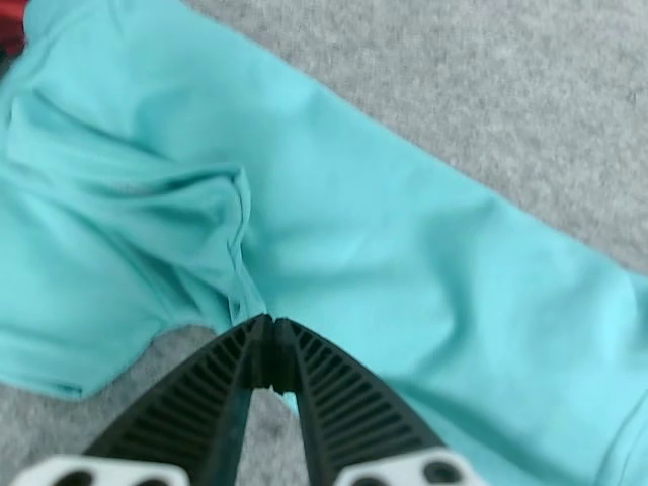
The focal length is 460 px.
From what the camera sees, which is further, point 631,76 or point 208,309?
point 631,76

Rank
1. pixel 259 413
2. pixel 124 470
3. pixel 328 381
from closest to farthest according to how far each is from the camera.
pixel 124 470 → pixel 328 381 → pixel 259 413

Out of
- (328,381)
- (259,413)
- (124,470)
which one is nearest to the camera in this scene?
(124,470)

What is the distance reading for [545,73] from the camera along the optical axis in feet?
0.891

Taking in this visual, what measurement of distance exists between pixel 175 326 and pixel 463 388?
0.427 feet

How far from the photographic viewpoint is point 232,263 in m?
0.202

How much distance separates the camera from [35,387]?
0.197 metres

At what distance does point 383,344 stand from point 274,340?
0.301 feet

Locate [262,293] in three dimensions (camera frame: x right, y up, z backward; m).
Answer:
(-0.024, -0.024, -0.204)

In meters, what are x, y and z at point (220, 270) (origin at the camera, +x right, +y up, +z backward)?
(-0.042, -0.014, -0.201)

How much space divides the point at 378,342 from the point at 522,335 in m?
0.067

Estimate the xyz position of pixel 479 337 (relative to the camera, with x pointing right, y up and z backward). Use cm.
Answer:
(7.3, -4.4, -20.7)

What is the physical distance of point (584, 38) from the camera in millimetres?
282

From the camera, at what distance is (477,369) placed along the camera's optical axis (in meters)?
0.203

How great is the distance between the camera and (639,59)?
0.279 meters

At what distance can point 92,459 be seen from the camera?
0.243 ft

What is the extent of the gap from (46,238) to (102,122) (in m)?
0.061

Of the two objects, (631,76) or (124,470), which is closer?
(124,470)

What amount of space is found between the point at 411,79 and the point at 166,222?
0.159m

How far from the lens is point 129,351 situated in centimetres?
20.2

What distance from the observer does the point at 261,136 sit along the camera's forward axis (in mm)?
235

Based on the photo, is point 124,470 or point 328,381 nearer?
point 124,470

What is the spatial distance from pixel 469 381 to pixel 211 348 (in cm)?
13.3
